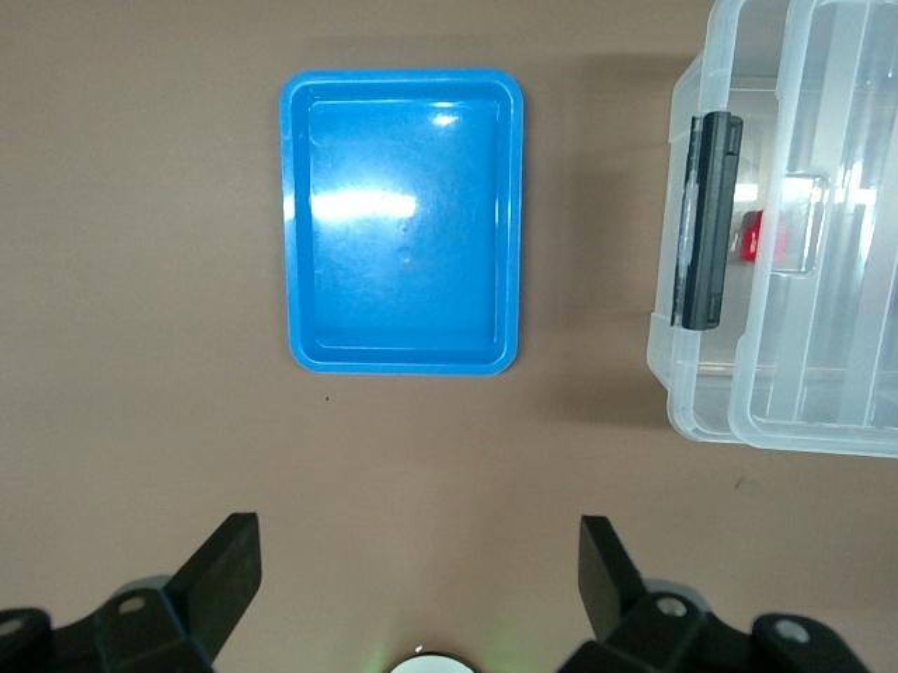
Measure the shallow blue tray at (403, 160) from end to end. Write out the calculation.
Real span ≈ 33.0 cm
Edges: (401, 72), (401, 372)
Apparent span = 372 - 72 = 300 px
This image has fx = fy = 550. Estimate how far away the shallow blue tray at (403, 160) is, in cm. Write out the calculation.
Distance from the camera = focal length * real span / apparent span = 550 * 33.0 / 300 = 60.5 cm
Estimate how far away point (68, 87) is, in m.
0.62
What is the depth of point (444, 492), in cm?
69.3
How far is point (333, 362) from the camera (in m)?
0.64
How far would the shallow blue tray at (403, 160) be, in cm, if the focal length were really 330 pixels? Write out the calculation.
Distance from the camera = focal length * real span / apparent span = 330 * 33.0 / 300 = 36.3 cm
